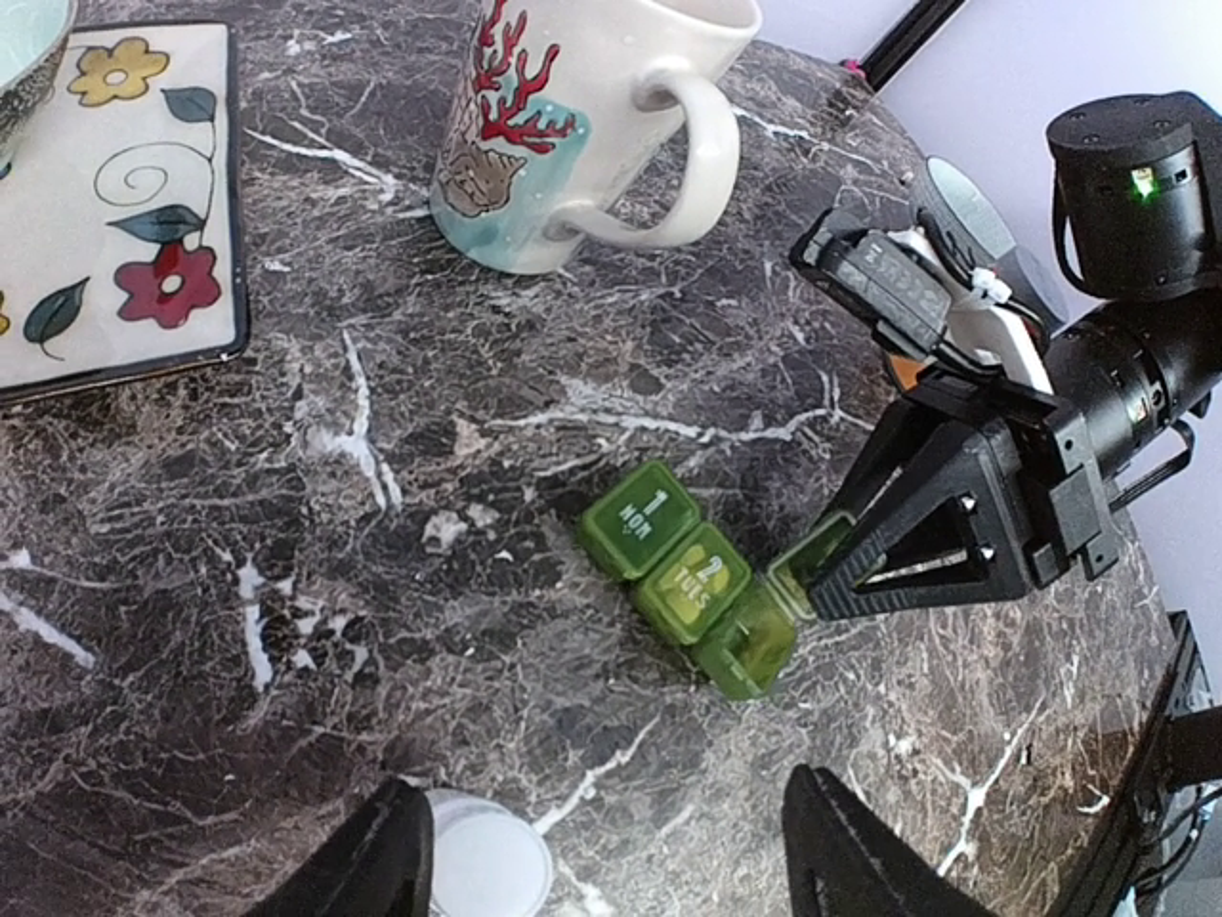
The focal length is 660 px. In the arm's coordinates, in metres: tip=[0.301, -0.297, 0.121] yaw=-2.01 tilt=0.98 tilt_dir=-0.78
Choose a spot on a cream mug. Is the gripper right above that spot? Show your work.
Cream mug: pixel (575, 86)
Going straight down, the gripper lands at: (502, 797)
Error right in the image ≈ -0.006 m (as if seen from straight overhead; perspective puts the point's pixel right of the landing spot)
Error up in the image ≈ 0.191 m
Image right, in the arm's axes = (cos(yaw), sin(yaw)) = (cos(-2.01), sin(-2.01)) = (-0.425, -0.905)
Image up, in the arm's axes = (-sin(yaw), cos(yaw)) = (0.905, -0.425)
Move = error right × image right + error up × image up = -0.006 × (-0.425, -0.905) + 0.191 × (0.905, -0.425) = (0.175, -0.076) m
Target = tip + move = (0.301, -0.297) + (0.175, -0.076) = (0.476, -0.373) m
Length of the move = √(0.175² + (-0.076)²) = 0.191 m
Lined up (within 0.02 m)? 0.191 ≥ 0.02, so no
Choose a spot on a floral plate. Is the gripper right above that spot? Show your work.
Floral plate: pixel (121, 239)
Going straight down, the gripper lands at: (502, 797)
Error right in the image ≈ -0.150 m
Error up in the image ≈ 0.167 m
Image right, in the arm's axes = (cos(yaw), sin(yaw)) = (cos(-2.01), sin(-2.01)) = (-0.425, -0.905)
Image up, in the arm's axes = (-sin(yaw), cos(yaw)) = (0.905, -0.425)
Move = error right × image right + error up × image up = -0.150 × (-0.425, -0.905) + 0.167 × (0.905, -0.425) = (0.215, 0.065) m
Target = tip + move = (0.301, -0.297) + (0.215, 0.065) = (0.516, -0.232) m
Length of the move = √(0.215² + 0.065²) = 0.225 m
Lined up (within 0.02 m)? 0.225 ≥ 0.02, so no
